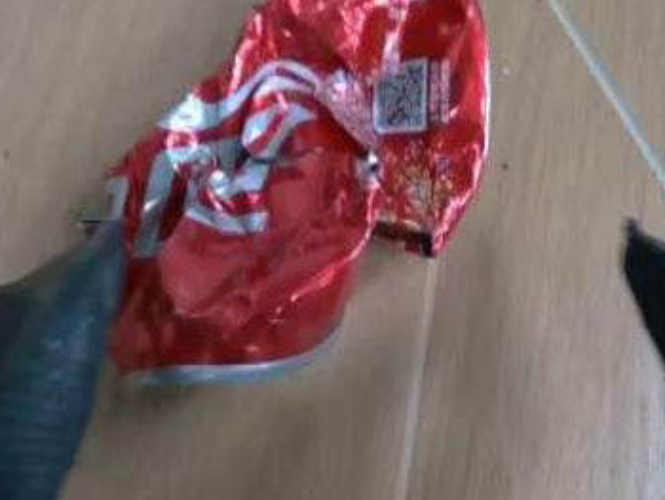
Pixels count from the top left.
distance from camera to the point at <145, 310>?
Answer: 5.2 in
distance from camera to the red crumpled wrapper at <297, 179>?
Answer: 5.5 in
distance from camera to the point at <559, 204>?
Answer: 6.9 in
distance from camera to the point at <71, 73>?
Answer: 6.9 in
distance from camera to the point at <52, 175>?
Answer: 6.6 in
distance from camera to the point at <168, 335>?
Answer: 5.2 in
